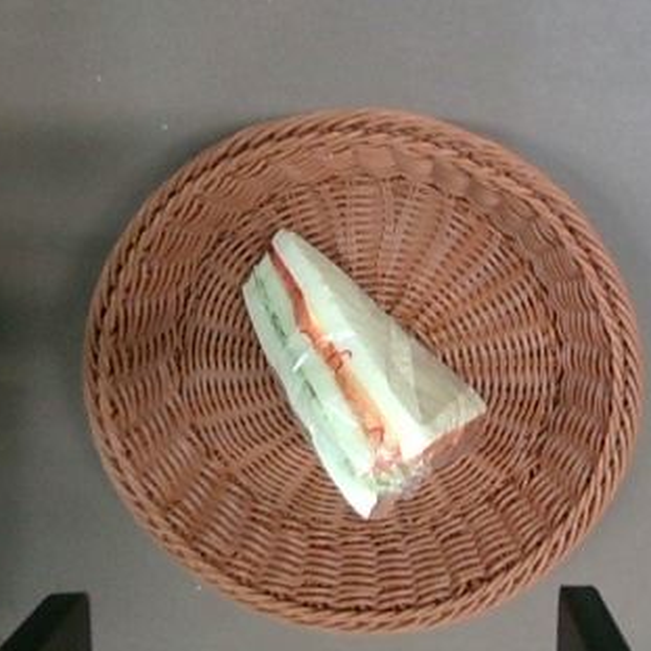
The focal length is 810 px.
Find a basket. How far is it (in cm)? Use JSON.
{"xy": [174, 235], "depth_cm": 41.2}
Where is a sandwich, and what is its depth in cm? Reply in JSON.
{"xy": [354, 371], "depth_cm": 37.3}
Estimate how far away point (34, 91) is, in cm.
43.8
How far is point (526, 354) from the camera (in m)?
0.459
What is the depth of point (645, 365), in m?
0.480
